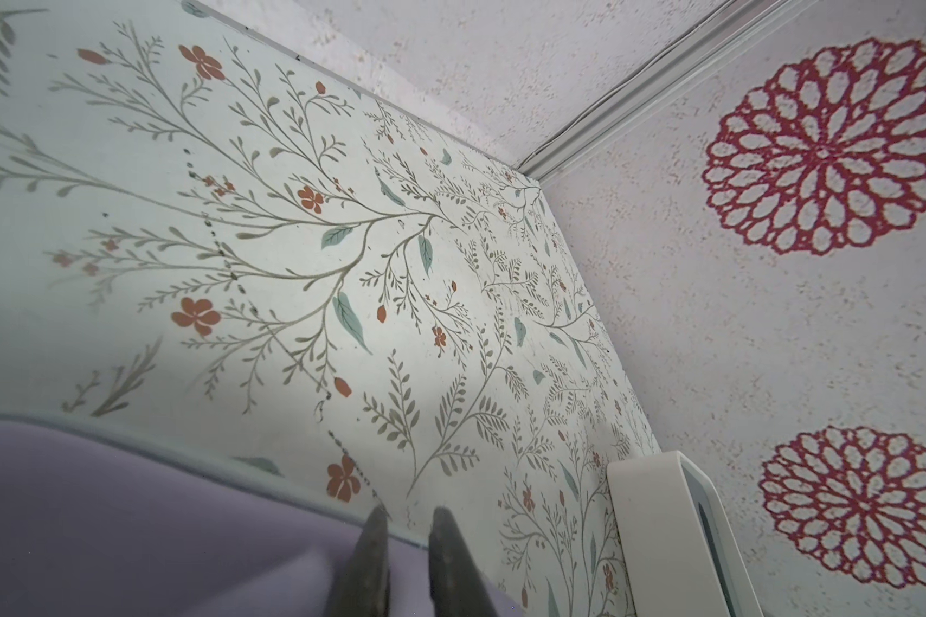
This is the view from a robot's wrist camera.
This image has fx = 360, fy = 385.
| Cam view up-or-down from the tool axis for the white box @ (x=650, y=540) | Down. |
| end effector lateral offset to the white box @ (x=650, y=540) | 183 mm right. |
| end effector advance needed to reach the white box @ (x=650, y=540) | 119 mm. |
